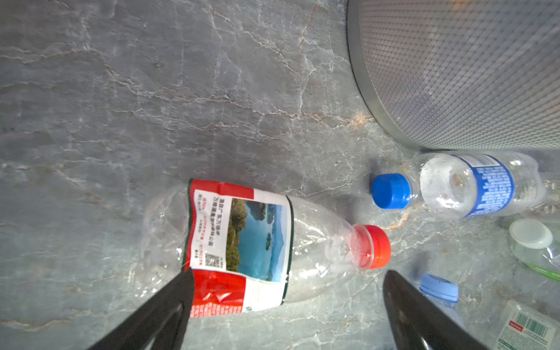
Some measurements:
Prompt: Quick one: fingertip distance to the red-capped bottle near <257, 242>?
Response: Close to 0.028m.

